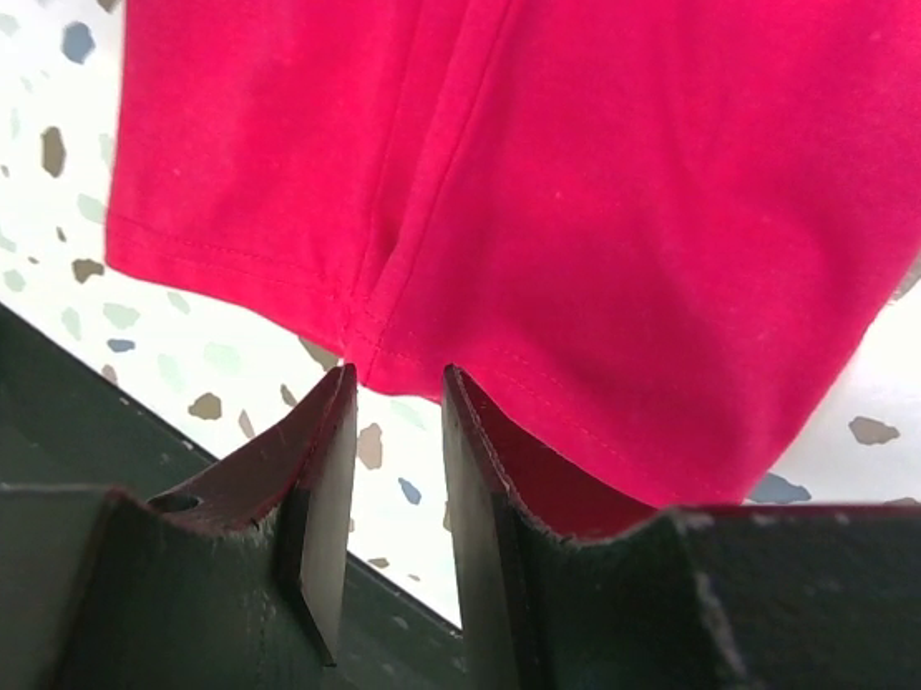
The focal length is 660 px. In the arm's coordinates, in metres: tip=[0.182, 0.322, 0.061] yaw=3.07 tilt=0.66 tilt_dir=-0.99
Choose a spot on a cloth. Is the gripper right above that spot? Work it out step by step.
Cloth: pixel (579, 150)
Spot straight below the gripper: (459, 319)
Offset right in the image ≈ 0.028 m
Offset up in the image ≈ 0.048 m
Image right, in the arm's axes = (cos(yaw), sin(yaw)) = (cos(3.07), sin(3.07)) = (-0.997, 0.072)
Image up, in the arm's axes = (-sin(yaw), cos(yaw)) = (-0.072, -0.997)
Move = offset right × image right + offset up × image up = 0.028 × (-0.997, 0.072) + 0.048 × (-0.072, -0.997) = (-0.031, -0.046) m
New position = tip + move = (0.182, 0.322) + (-0.031, -0.046) = (0.151, 0.276) m
Length of the move = √((-0.031)² + (-0.046)²) = 0.055 m
Lined up (within 0.02 m)? 0.055 ≥ 0.02, so no
